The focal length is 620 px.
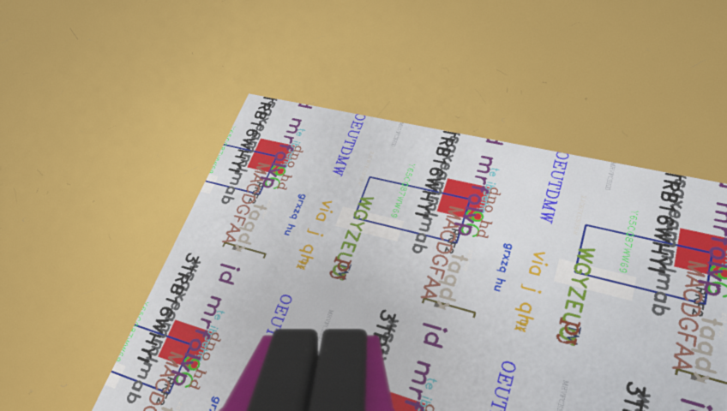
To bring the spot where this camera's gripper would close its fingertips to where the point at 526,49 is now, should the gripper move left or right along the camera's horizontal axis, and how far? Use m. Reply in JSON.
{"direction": "right", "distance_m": 0.081}

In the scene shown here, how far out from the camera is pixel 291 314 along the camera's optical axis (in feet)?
0.80

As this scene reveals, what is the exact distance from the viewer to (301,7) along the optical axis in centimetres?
31.6

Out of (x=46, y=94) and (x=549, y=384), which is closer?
(x=549, y=384)

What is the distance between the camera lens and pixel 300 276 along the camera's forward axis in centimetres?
25.0

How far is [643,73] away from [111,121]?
0.815 ft

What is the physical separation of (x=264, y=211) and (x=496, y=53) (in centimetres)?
12.6

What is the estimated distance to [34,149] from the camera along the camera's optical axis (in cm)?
30.9

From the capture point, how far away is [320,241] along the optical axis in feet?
0.84

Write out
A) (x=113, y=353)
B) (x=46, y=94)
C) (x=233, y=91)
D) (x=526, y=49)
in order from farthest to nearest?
1. (x=46, y=94)
2. (x=233, y=91)
3. (x=526, y=49)
4. (x=113, y=353)

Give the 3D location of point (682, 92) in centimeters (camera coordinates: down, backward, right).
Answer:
(-4.7, -25.3, 13.1)

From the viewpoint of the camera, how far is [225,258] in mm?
260

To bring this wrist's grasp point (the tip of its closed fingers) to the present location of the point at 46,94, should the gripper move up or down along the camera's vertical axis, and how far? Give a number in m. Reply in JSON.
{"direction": "up", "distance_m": 0.089}

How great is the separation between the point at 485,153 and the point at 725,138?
3.62 inches

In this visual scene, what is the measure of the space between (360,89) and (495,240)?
0.10 meters

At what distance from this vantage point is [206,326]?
0.813 feet

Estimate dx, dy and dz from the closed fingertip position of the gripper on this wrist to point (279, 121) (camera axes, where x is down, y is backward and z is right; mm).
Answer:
(-70, -172, -31)

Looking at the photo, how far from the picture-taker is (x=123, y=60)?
324mm

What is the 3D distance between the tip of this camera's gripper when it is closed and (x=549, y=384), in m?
0.13

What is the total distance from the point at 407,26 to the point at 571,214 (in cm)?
12.2

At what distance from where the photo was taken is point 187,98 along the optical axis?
0.30m

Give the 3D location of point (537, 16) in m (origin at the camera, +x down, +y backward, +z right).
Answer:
(-0.087, -0.284, 0.080)

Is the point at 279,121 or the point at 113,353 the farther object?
the point at 279,121

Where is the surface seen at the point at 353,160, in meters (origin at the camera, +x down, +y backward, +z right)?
(-0.020, -0.269, -0.004)

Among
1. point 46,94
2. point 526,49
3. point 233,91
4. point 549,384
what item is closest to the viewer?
point 549,384

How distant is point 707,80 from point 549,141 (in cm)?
6.9
